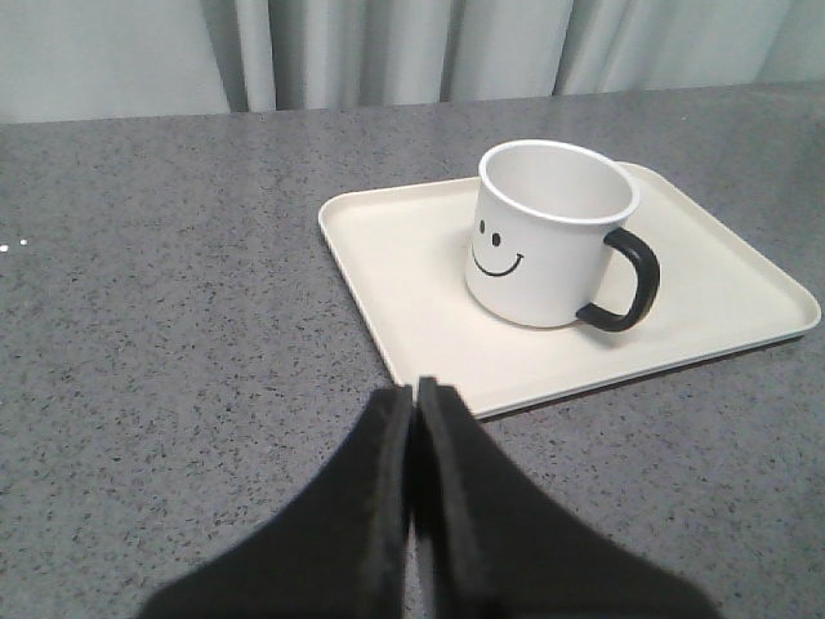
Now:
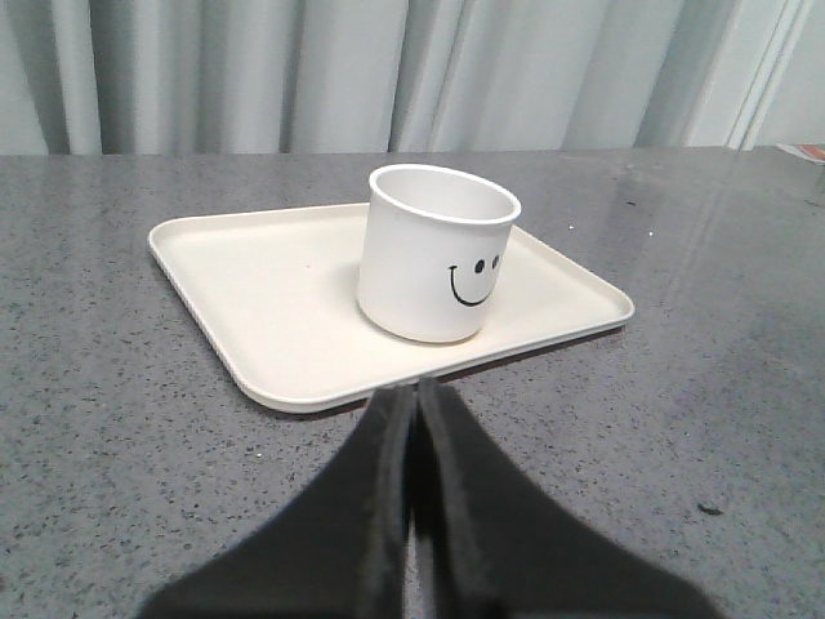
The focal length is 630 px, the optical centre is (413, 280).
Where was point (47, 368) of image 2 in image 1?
[235, 353]
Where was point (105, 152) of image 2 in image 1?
[278, 108]
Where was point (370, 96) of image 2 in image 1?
[538, 36]
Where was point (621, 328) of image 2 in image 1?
[802, 337]
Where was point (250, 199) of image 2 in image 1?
[410, 162]
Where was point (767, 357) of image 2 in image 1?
out of view
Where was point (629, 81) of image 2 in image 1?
out of view
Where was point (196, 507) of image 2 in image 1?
hidden
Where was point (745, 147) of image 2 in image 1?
out of view
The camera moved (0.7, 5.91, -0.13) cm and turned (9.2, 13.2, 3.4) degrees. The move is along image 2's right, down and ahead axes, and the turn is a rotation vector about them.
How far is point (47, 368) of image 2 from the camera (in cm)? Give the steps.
In image 1: (235, 353)
Lens distortion: small
Without the rotation = (235, 353) rotated by (-9.2, -13.2, -3.4) degrees = (63, 489)
Disparity in y = 489 − 368 = 121 px
Pixels from centre = 489 − 280 = 209 px
Depth = (focal length × move down − pixels from centre × move ahead) / disparity = (630 × 5.91 − 209 × (-0.13)) / 121 = (3723.3 − (-27.17)) / 121 = 3750.47 / 121 = 31.0 cm
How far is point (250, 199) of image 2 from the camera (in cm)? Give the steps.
In image 1: (410, 162)
Lens distortion: small
Without the rotation = (410, 162) rotated by (-9.2, -13.2, -3.4) degrees = (259, 268)
Disparity in y = 268 − 199 = 69 px
Pixels from centre = 268 − 280 = -12 px
Depth = (focal length × move down − pixels from centre × move ahead) / disparity = (630 × 5.91 − (-12) × (-0.13)) / 69 = (3723.3 − 1.56) / 69 = 3721.74 / 69 = 53.9 cm
